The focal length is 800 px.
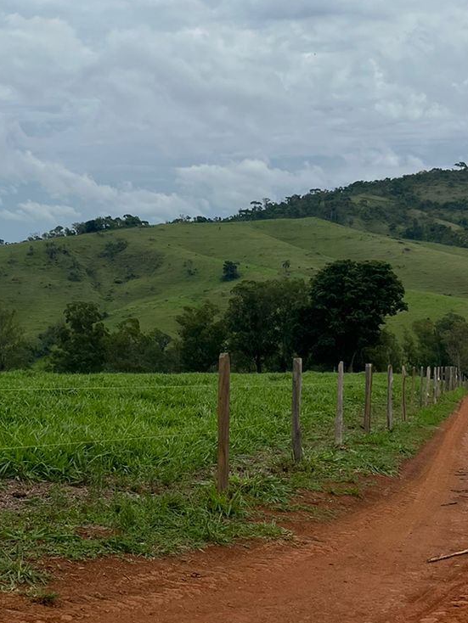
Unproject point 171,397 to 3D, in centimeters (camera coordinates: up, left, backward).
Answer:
(-207, 151, -1909)

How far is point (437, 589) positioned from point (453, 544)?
209 cm

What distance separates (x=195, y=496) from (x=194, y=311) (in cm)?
6415

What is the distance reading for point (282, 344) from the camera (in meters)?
72.1

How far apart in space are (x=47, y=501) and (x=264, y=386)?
734 inches

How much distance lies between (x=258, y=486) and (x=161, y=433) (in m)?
2.11

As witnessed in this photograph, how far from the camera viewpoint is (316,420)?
19359 millimetres

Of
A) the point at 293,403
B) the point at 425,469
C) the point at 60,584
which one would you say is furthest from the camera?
the point at 425,469

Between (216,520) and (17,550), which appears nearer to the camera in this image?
(17,550)

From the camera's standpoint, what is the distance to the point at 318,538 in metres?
9.54

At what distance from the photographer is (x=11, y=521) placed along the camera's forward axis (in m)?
8.07

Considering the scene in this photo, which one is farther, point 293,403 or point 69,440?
point 293,403

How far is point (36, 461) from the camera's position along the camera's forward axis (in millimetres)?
9917

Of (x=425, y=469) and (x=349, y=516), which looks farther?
(x=425, y=469)

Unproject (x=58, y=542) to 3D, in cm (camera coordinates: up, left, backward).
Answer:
(-225, 171, -776)

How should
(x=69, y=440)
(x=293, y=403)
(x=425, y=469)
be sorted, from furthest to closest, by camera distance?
(x=425, y=469) > (x=293, y=403) > (x=69, y=440)

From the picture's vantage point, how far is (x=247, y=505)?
33.6 feet

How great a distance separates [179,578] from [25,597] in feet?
5.10

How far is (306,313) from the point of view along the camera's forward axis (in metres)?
66.1

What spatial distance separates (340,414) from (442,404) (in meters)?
22.1

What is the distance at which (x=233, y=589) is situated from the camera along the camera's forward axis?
7.32 metres

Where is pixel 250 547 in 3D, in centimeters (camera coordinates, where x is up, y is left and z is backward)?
(-256, -16, -880)

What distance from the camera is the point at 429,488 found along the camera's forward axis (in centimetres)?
1362
